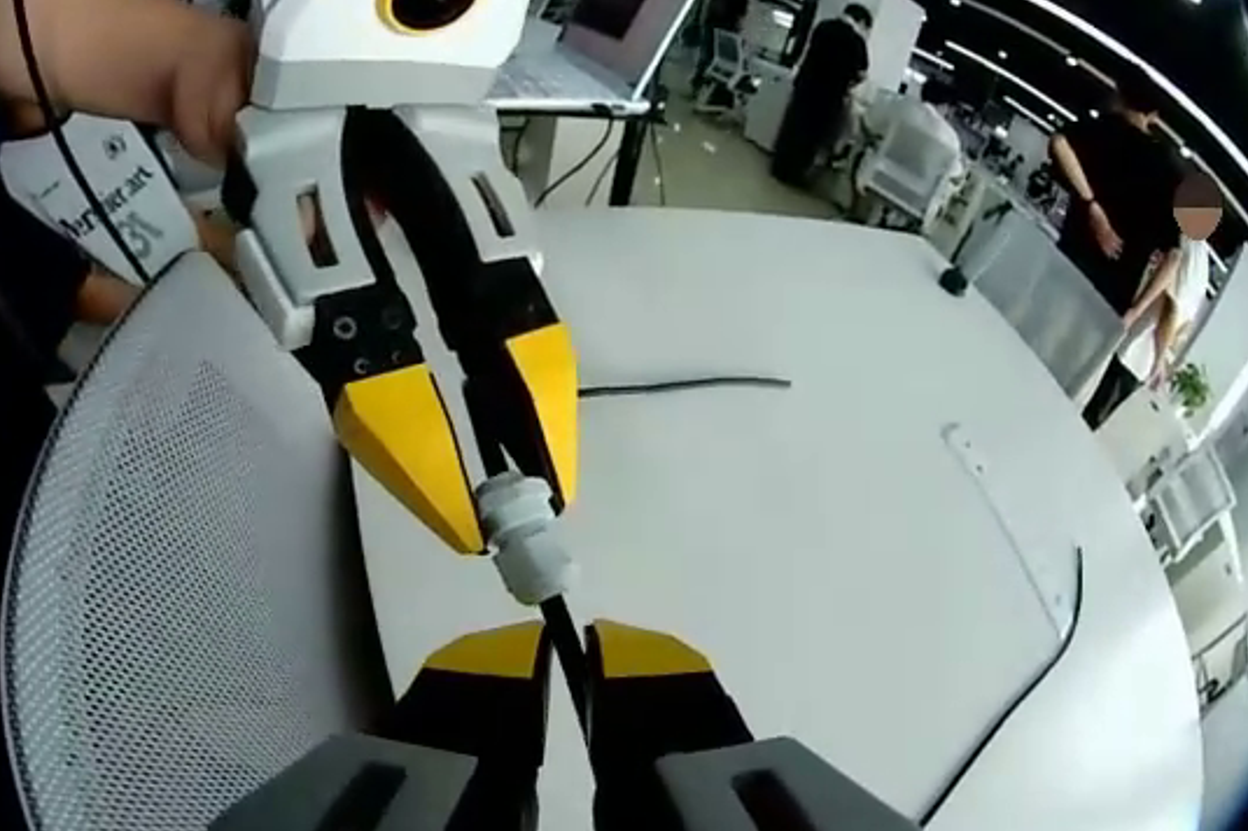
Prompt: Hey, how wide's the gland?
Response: 17 millimetres

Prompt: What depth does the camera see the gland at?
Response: 106 millimetres

